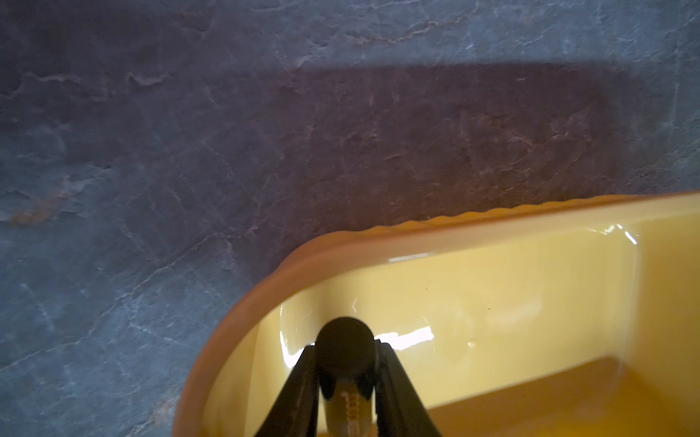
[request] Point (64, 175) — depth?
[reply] Around 3.9 inches
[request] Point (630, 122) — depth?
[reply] Around 5.6 inches
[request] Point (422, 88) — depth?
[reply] Around 4.7 inches
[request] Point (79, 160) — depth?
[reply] Around 3.9 inches
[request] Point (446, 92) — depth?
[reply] Around 4.8 inches
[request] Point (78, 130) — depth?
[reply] Around 3.8 inches
